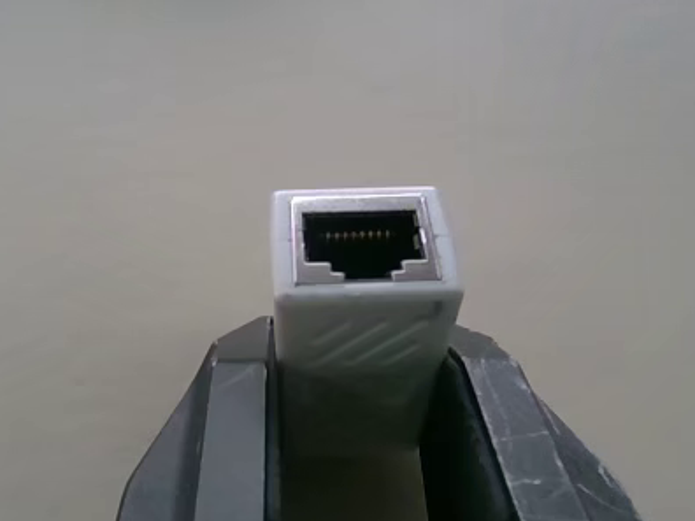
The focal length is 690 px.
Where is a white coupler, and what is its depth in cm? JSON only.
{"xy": [364, 293], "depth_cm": 7.3}
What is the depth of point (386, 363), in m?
0.079
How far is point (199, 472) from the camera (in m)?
0.066
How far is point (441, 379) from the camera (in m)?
0.081
